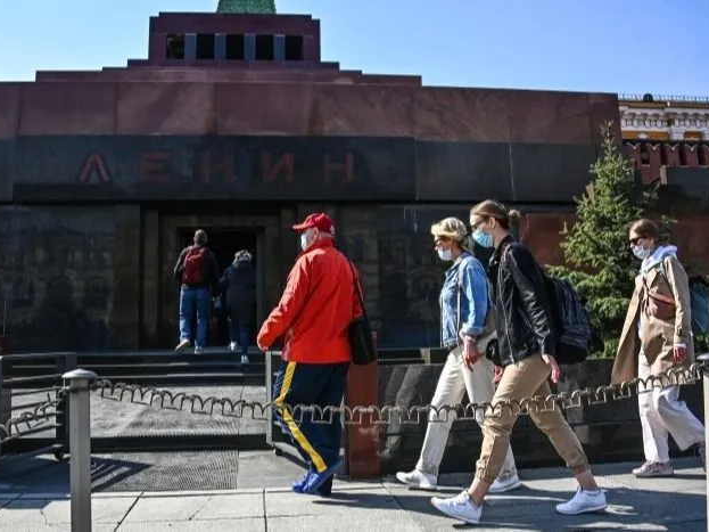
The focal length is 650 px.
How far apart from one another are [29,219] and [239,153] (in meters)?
4.26

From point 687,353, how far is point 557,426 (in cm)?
146

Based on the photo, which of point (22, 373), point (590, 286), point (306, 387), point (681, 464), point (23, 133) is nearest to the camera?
point (306, 387)

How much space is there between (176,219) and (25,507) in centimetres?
934

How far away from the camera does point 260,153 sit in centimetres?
1288

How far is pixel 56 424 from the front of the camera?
6.24 meters

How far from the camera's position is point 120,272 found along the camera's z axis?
1251 cm

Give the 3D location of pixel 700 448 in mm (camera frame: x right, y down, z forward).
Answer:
(2652, 1396, 4988)

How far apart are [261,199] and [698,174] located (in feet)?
30.4

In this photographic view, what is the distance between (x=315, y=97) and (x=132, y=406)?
7.81 metres

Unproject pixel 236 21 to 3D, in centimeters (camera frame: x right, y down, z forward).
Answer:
(-340, -703, 1854)

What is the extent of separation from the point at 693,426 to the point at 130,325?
10184 mm

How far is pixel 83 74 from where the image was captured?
601 inches

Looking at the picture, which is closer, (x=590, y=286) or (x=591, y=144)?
(x=590, y=286)

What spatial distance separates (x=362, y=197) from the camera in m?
12.9

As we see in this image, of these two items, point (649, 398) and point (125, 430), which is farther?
point (125, 430)

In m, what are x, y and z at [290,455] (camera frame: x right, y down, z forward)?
(-0.58, 1.71, 5.86)

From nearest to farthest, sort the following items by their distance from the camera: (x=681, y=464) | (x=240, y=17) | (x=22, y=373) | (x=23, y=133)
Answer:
(x=681, y=464), (x=22, y=373), (x=23, y=133), (x=240, y=17)

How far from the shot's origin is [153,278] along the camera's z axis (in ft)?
42.0

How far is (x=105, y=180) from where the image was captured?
12492 mm

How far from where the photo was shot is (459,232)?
15.5ft

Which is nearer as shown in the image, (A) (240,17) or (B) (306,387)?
(B) (306,387)

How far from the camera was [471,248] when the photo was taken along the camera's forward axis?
5.30 meters
